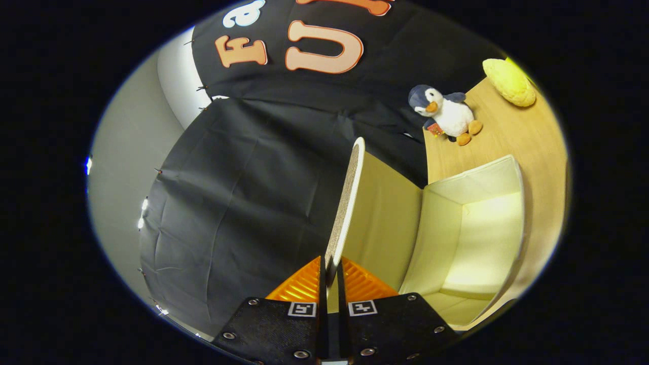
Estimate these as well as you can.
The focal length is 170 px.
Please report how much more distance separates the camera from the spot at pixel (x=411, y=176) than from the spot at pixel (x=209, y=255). It's 9.4 inches farther away.
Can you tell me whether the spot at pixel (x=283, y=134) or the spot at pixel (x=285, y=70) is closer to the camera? That's the spot at pixel (x=285, y=70).
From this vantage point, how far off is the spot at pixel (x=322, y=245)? The spot at pixel (x=322, y=245) sits about 26.9 inches away.
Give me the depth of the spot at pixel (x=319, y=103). Maybe 30.8 inches.
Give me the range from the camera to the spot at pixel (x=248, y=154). Somewhere near 30.6 inches.
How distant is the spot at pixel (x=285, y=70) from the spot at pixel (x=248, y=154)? ~20.6 inches
